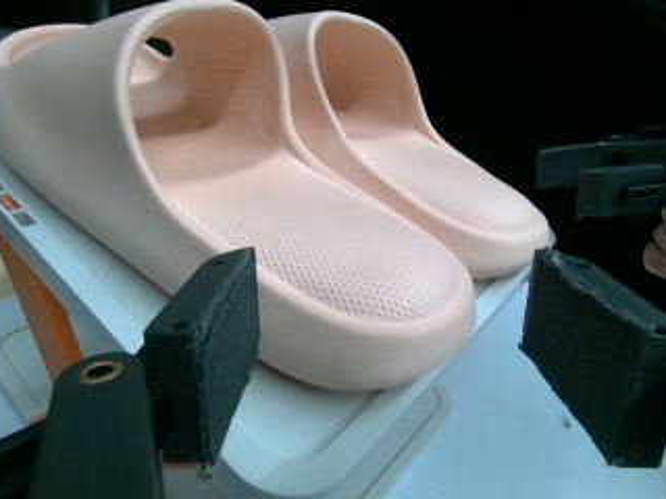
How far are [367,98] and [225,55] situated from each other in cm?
10.8

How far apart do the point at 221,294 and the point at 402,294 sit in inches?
2.72

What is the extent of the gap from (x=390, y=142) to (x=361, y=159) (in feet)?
0.148

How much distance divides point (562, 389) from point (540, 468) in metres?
0.320

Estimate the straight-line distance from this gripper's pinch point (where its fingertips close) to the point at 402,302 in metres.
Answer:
0.022

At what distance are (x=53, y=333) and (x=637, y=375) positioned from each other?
7.59 inches

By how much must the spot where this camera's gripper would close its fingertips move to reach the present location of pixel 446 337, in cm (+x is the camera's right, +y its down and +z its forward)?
(1.9, 1.9, 2.1)

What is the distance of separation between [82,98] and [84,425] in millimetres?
134

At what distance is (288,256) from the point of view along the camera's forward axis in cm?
13.9

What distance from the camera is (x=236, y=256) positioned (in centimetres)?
9.1

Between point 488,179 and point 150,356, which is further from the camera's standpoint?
point 488,179

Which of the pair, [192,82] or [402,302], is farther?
[192,82]

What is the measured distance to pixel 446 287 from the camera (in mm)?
145

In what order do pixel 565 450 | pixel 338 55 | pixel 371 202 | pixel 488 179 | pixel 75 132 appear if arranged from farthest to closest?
1. pixel 565 450
2. pixel 338 55
3. pixel 488 179
4. pixel 371 202
5. pixel 75 132

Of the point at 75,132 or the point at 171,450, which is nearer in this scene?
the point at 171,450

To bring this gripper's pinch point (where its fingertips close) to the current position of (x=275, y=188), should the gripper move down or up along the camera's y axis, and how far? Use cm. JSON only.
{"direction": "up", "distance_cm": 3.2}

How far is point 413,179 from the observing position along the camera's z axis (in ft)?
0.702

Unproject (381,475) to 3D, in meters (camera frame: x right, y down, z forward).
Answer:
(0.033, 0.151, 0.300)

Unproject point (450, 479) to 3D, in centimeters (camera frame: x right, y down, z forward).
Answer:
(8.5, 16.5, 31.9)

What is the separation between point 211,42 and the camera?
21.1cm

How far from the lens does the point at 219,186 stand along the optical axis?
175 mm

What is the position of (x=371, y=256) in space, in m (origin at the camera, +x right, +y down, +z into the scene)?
(0.012, 0.002, 0.144)

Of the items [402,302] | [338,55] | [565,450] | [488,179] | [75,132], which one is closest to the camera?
[402,302]

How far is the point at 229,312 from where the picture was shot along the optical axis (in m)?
0.079

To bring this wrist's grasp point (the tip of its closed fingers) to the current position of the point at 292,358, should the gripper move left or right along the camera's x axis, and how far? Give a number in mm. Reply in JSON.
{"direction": "left", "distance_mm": 27}

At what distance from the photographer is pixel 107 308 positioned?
0.477 ft

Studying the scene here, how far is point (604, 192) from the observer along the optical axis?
0.214m
